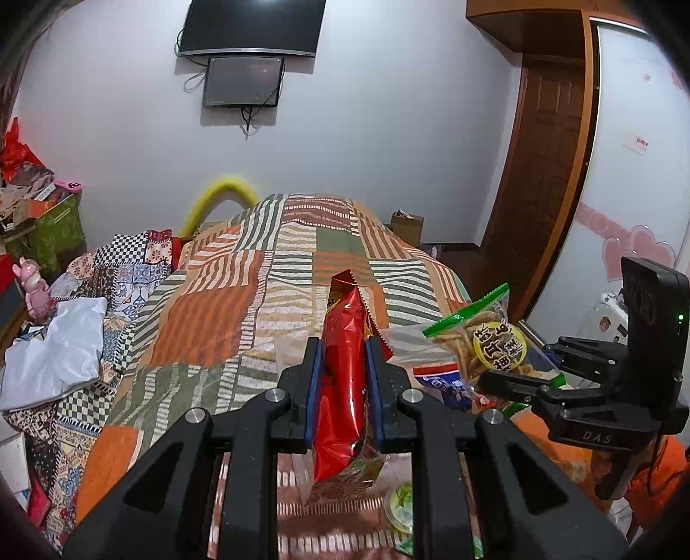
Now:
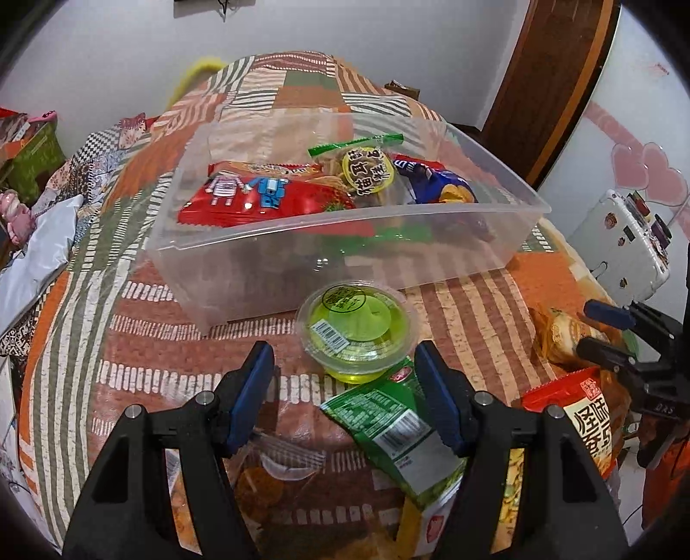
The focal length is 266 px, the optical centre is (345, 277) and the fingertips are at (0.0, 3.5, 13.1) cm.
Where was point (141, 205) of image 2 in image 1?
[210, 386]
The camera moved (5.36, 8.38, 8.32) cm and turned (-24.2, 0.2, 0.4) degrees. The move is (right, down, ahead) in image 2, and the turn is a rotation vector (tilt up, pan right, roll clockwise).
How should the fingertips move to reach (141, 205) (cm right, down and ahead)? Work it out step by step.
In image 1: (210, 386)
Lens distortion: too large to triangulate
Depth by eye ≈ 20.5 cm
Right of the camera ≈ -21.0 cm
Down from the camera ≈ -7.5 cm
From the fingertips = (right, down, depth) − fingertips = (-21.0, -7.5, 20.5) − (0.0, 3.5, 13.1) = (-21.0, -11.0, 7.4) cm
Between the fingers? no
